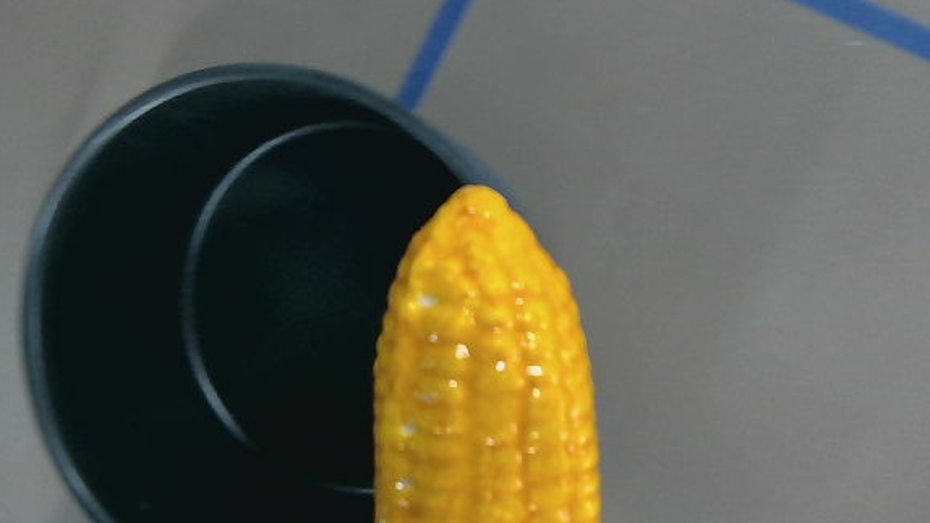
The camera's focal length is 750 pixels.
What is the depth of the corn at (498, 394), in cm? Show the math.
Physical size ≈ 4.0 cm
Opposite edges: (375, 394), (593, 394)
Apparent size = 593 - 375 = 218 px
Distance = focal length × physical size / apparent size = 750 × 4.0 / 218 = 13.8 cm
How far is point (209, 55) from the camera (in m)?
0.323
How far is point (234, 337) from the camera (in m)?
0.321
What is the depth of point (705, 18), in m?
0.274
